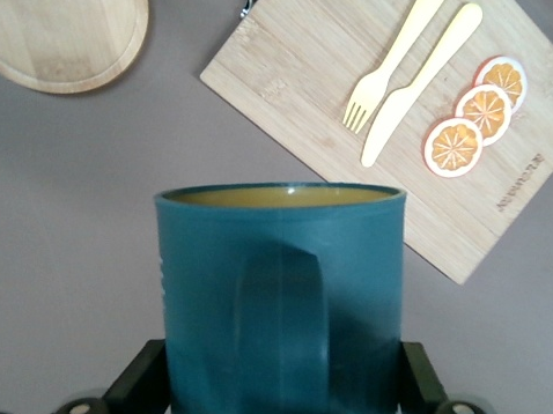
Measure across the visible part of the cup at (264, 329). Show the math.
True span ≈ 6.6 cm
Edges: (166, 329), (399, 329)
Apparent span = 399 − 166 = 233 px
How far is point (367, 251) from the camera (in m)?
0.113
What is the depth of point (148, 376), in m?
0.132
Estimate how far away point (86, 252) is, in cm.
38.9
